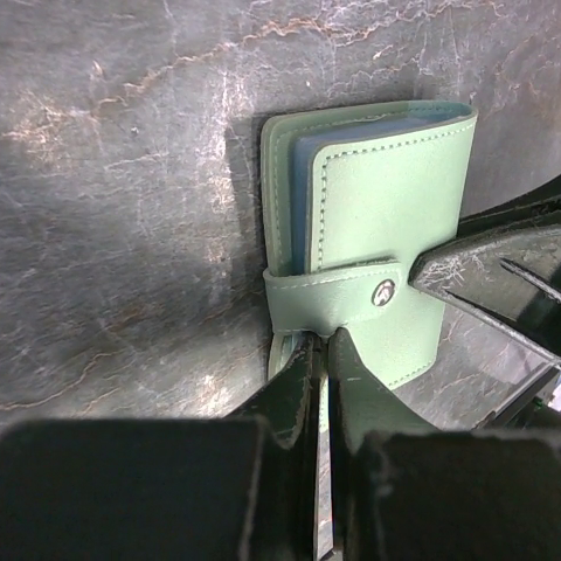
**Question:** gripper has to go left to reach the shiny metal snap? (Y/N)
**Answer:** N

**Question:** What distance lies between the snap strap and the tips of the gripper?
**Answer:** 18mm

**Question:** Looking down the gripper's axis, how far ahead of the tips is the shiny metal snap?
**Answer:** 16mm

